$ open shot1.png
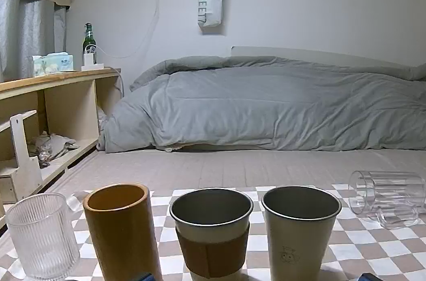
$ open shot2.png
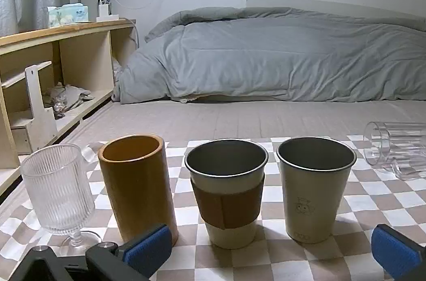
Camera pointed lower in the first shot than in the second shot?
no
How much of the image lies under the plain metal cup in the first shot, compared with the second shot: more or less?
less
